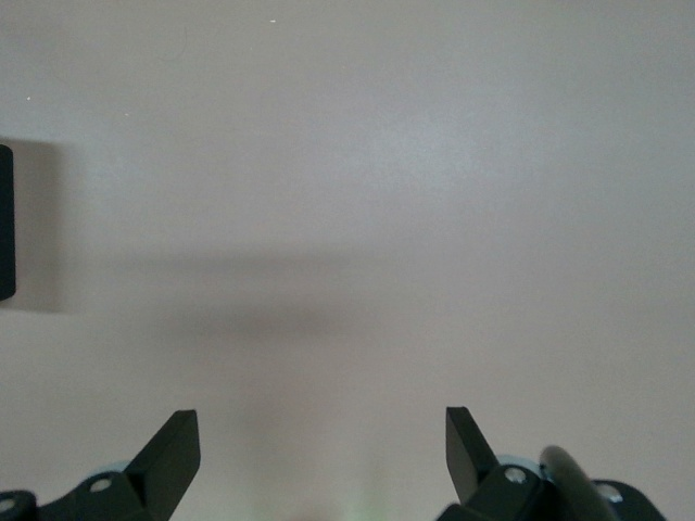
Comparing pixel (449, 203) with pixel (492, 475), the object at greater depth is pixel (449, 203).
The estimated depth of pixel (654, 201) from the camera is 589 mm.
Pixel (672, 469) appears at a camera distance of 652 mm.
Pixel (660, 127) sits 572 mm from the camera.
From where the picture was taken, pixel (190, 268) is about 624 mm away.
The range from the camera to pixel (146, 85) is 583 mm.
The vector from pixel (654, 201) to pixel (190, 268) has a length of 675 mm.
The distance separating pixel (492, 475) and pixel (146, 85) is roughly 650 mm.
